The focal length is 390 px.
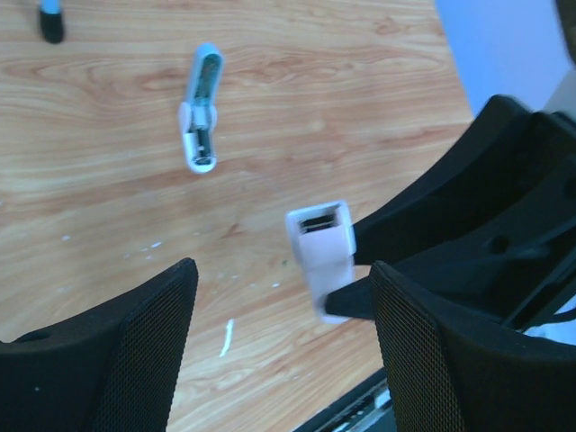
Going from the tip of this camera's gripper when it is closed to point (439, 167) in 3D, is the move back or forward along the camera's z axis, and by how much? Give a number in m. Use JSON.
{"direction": "forward", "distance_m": 0.045}

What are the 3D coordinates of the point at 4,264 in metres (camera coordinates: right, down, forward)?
(-0.205, 0.035, 0.276)

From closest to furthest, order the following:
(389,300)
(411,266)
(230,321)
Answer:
1. (389,300)
2. (411,266)
3. (230,321)

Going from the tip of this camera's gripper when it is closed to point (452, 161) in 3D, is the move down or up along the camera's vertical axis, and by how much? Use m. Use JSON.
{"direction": "up", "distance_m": 0.046}

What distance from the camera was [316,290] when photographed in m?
0.18

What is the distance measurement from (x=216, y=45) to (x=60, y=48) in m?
0.15

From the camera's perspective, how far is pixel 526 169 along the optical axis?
0.18 meters

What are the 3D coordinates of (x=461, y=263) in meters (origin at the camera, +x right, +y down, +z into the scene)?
(0.071, 0.019, 0.160)

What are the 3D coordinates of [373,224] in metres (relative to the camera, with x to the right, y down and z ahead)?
(0.044, 0.004, 0.198)

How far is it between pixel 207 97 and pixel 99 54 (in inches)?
3.98

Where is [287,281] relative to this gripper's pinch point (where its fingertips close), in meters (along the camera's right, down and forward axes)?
(0.002, 0.048, 0.255)

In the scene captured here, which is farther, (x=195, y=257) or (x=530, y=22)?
(x=530, y=22)

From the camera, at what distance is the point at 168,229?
0.35m

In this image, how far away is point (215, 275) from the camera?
362 millimetres

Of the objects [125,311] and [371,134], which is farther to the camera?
[371,134]

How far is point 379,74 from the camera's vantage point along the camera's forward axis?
55.5 cm

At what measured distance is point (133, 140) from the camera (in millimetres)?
345

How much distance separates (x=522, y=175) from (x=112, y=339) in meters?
0.18

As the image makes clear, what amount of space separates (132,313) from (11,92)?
0.30 m

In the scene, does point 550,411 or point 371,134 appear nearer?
point 550,411

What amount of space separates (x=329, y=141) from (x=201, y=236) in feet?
0.68

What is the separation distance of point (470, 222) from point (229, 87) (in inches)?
11.68

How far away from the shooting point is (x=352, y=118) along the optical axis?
50.7cm

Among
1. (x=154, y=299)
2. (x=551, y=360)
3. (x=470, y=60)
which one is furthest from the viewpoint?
(x=470, y=60)

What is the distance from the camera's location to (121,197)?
1.083 feet

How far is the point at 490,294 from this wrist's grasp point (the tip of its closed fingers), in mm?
101

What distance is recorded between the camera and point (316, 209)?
17.2 centimetres
